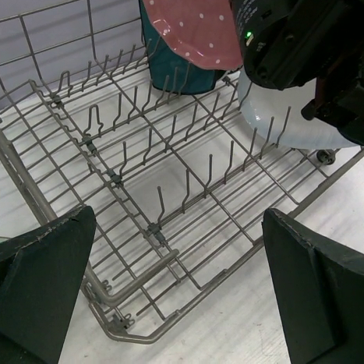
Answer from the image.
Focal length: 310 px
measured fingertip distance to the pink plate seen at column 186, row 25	0.366 meters
